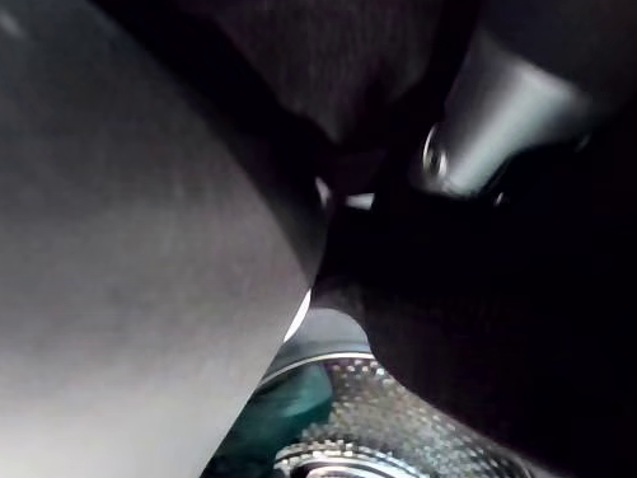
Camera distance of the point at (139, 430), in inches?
Close to 2.6 in.

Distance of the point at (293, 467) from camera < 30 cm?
No

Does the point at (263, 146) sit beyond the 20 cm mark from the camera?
No

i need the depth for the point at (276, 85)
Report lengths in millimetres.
About 98 mm from the camera.

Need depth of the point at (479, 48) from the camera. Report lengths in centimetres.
6.1 cm.

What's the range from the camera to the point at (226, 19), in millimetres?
Around 92 mm.

